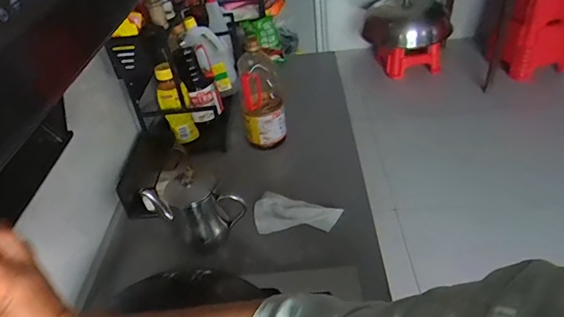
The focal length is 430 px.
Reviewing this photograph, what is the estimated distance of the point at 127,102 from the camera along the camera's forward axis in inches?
41.69

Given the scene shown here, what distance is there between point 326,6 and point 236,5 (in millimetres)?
1320

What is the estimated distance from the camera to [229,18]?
152.0 centimetres

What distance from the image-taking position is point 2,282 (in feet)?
1.27

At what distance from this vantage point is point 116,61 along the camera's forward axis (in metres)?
0.98

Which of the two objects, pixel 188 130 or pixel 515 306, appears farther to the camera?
pixel 188 130

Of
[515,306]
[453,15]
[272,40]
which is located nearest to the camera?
[515,306]

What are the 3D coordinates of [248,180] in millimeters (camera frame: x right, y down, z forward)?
(-97, 63, 1245)

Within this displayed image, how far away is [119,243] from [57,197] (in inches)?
6.51

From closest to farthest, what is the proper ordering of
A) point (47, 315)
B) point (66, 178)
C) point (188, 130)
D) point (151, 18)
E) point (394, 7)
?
point (47, 315), point (66, 178), point (151, 18), point (188, 130), point (394, 7)

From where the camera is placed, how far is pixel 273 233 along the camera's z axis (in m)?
0.92

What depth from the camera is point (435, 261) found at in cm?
194.5

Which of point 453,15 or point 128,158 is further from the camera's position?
point 453,15

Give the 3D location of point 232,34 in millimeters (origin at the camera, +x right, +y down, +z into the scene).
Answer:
(-177, -447, 1541)

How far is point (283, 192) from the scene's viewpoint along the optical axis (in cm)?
128.0

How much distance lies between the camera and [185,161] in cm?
105.3

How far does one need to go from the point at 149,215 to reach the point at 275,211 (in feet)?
0.94

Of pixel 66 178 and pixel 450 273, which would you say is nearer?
pixel 66 178

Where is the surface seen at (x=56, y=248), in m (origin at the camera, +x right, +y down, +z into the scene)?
(-0.473, 0.189, 0.897)

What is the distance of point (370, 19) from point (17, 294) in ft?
8.96

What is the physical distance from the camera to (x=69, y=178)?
916 millimetres

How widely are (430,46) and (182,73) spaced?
6.554 ft

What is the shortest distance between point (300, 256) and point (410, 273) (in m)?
1.20
